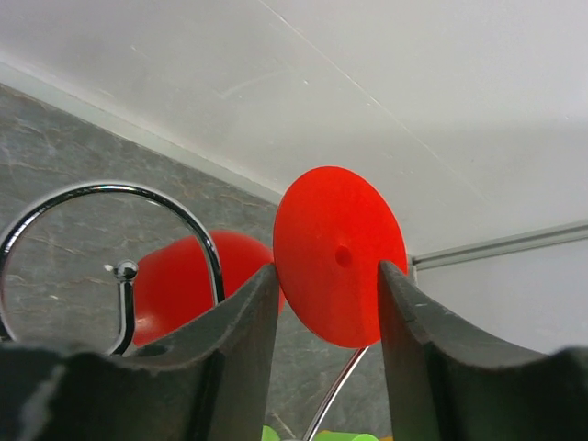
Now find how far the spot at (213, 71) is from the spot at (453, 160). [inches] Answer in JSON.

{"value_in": 13.0}

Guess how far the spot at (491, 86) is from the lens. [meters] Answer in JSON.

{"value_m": 0.402}

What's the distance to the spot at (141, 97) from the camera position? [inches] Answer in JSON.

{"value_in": 18.3}

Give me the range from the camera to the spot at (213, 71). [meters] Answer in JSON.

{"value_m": 0.419}

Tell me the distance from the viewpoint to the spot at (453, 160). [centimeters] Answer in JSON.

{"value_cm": 53.2}

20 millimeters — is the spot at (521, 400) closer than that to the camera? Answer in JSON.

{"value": false}

